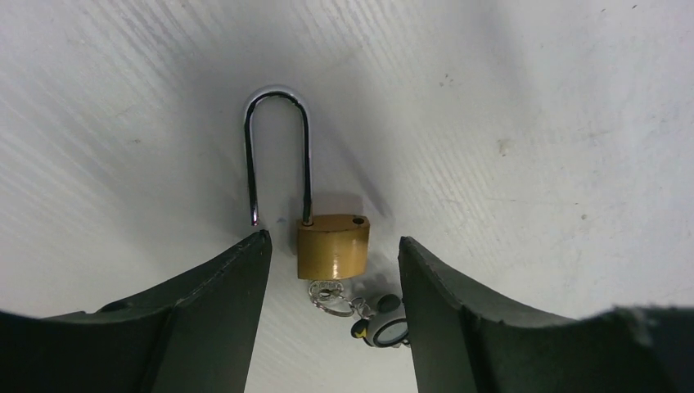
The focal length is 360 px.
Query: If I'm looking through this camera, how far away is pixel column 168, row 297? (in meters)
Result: 0.080 meters
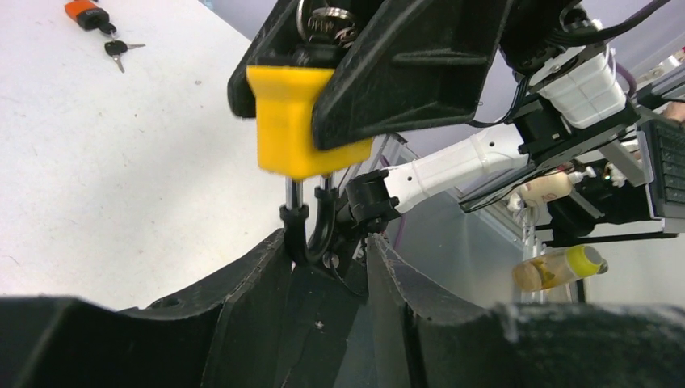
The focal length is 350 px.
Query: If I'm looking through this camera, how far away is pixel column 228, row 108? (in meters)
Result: 0.632 meters
